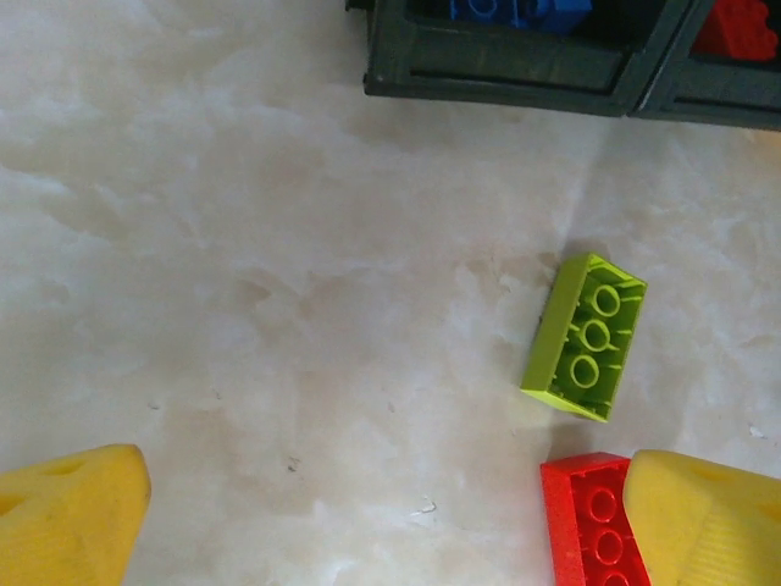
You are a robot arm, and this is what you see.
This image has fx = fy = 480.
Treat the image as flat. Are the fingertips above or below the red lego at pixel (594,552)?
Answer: The fingertips appear above the red lego at pixel (594,552) in the image.
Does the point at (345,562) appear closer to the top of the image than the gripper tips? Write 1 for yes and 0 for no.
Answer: 0.
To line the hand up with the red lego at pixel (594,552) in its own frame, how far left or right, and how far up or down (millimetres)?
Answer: The in-plane displacement from the gripper axis to the red lego at pixel (594,552) amounts to 81 millimetres right and 97 millimetres down.
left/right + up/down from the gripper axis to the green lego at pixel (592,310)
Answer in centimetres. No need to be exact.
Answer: The sideways and vertical offset from the gripper's axis to the green lego at pixel (592,310) is 9 centimetres right and 2 centimetres down.
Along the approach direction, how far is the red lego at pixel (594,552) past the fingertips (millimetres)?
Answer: Something like 53 millimetres.
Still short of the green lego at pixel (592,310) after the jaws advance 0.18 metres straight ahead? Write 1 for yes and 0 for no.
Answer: 0
